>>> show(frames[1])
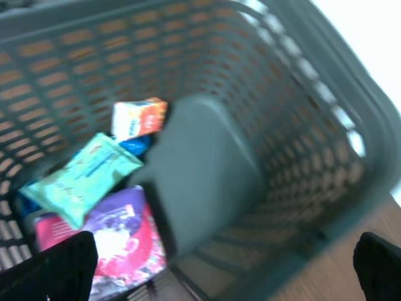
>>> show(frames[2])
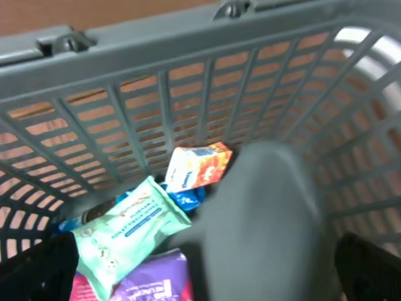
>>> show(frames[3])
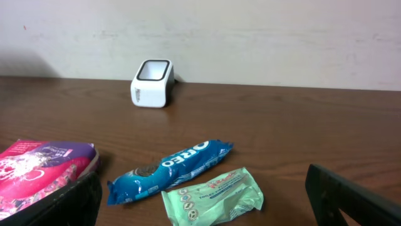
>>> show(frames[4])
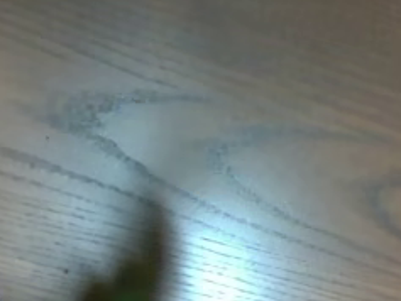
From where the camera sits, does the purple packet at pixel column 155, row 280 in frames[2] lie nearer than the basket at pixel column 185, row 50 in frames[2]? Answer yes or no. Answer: no
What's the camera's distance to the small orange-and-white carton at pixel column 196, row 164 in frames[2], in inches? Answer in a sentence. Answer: Seen from the camera, the small orange-and-white carton at pixel column 196, row 164 in frames[2] lies at a depth of 12.4 in.
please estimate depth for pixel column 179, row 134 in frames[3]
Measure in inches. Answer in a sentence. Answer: From the lens, pixel column 179, row 134 in frames[3] is about 16.0 in away.
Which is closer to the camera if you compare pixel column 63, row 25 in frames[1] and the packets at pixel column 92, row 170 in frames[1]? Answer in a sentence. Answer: Of pixel column 63, row 25 in frames[1] and the packets at pixel column 92, row 170 in frames[1], the shallower in depth is pixel column 63, row 25 in frames[1].
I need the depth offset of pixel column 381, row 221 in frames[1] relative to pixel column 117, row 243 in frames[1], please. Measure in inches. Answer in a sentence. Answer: With pixel column 117, row 243 in frames[1] set to zero depth, pixel column 381, row 221 in frames[1] sits at 7.1 in.
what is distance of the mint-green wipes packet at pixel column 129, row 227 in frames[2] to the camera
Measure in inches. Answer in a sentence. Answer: The camera sees the mint-green wipes packet at pixel column 129, row 227 in frames[2] at a depth of 11.6 in.
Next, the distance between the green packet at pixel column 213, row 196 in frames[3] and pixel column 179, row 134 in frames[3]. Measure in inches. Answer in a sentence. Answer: The segment joining the green packet at pixel column 213, row 196 in frames[3] and pixel column 179, row 134 in frames[3] has a length of 7.2 in.
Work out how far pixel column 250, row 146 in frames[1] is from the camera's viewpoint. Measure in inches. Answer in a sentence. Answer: The depth at pixel column 250, row 146 in frames[1] is 18.8 in.
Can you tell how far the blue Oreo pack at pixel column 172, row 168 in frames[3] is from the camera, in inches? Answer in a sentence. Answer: The z-distance from the camera to the blue Oreo pack at pixel column 172, row 168 in frames[3] is 11.3 in.
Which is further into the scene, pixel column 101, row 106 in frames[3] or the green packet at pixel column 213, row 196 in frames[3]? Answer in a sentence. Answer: Between pixel column 101, row 106 in frames[3] and the green packet at pixel column 213, row 196 in frames[3], the object deeper in the scene is pixel column 101, row 106 in frames[3].
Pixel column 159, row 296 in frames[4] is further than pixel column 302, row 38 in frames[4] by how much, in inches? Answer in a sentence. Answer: The depth of pixel column 159, row 296 in frames[4] exceeds that of pixel column 302, row 38 in frames[4] by 2.2 in.
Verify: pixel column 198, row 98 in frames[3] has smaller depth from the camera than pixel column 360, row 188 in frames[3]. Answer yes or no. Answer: no
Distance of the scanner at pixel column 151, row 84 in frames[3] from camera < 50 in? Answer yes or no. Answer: yes
